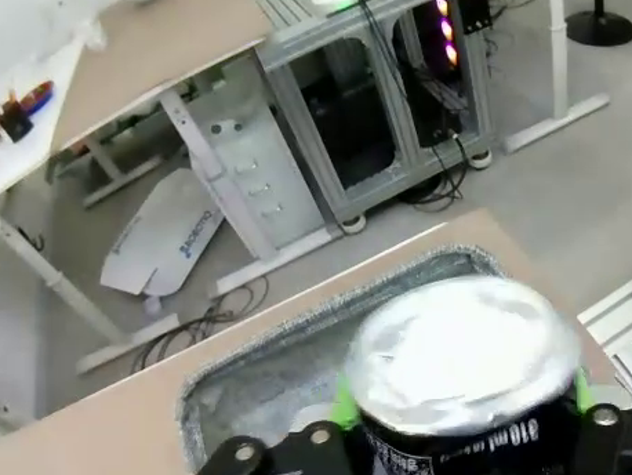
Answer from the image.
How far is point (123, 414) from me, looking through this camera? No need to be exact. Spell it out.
Forty-one centimetres
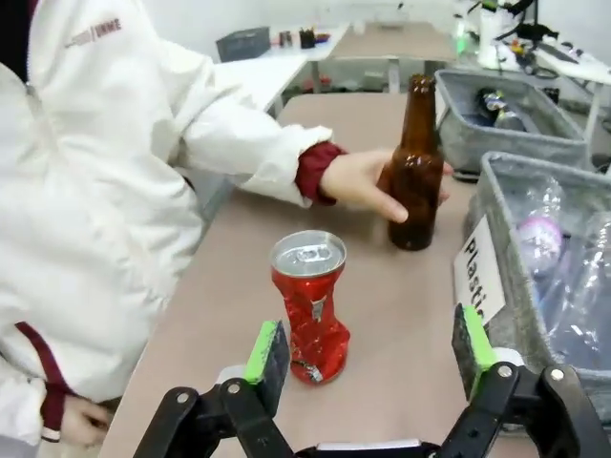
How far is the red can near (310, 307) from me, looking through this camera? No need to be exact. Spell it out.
Twenty-three centimetres
